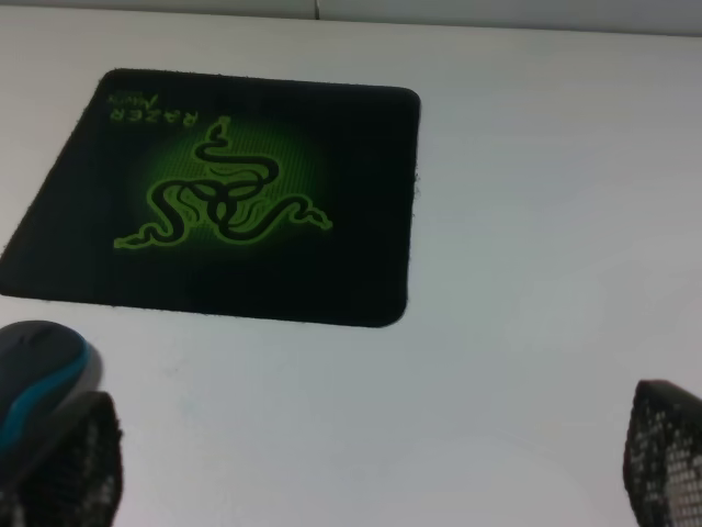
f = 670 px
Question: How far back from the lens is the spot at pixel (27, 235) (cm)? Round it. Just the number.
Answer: 48

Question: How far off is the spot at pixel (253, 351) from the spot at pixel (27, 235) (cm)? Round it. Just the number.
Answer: 19

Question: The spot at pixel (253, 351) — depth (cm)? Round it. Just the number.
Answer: 42

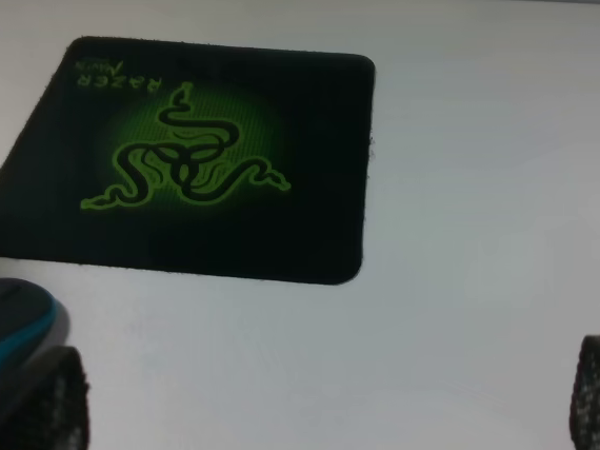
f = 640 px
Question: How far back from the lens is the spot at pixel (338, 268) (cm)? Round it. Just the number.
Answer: 43

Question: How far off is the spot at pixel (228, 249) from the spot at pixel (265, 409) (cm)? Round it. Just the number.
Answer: 12

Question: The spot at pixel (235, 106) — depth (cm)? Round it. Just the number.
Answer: 54

